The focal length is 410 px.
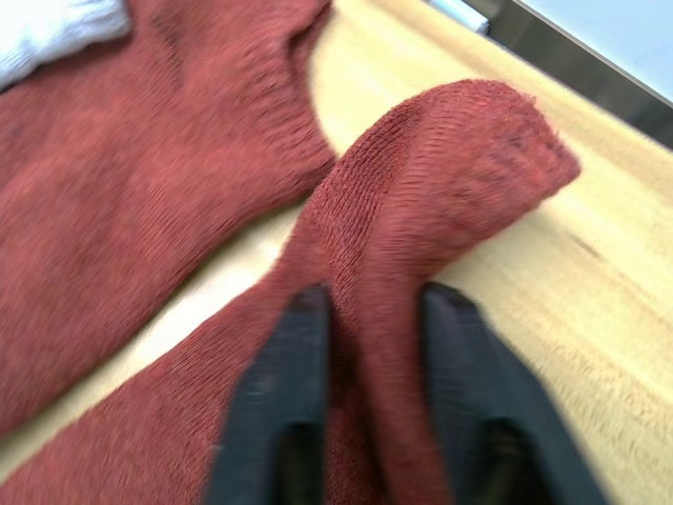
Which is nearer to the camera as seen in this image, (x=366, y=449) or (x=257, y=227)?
(x=366, y=449)

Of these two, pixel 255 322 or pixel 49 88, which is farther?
pixel 49 88

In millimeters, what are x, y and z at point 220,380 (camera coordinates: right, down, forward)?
(-27, 31, 96)

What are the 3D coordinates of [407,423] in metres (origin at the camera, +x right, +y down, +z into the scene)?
(0.014, 0.034, 0.080)

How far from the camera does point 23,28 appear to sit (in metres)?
0.145

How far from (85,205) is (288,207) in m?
0.061

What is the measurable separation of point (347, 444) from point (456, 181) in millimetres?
60

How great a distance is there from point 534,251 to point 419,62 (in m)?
0.089

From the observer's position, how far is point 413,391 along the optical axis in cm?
8.1

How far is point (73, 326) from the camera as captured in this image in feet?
0.369

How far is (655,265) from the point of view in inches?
5.07

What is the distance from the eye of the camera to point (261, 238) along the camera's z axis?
4.97 inches

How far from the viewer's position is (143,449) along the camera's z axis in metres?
0.090

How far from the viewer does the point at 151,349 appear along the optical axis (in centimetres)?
11.7

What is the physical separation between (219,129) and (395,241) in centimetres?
8.1

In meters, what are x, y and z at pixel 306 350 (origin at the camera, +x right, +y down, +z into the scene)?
(-0.005, 0.017, 0.071)

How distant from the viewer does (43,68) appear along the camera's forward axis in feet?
0.491

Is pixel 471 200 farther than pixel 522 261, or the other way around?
pixel 522 261

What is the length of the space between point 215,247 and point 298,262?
31 millimetres

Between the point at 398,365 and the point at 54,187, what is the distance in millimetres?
117

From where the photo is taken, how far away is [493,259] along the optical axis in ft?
0.415
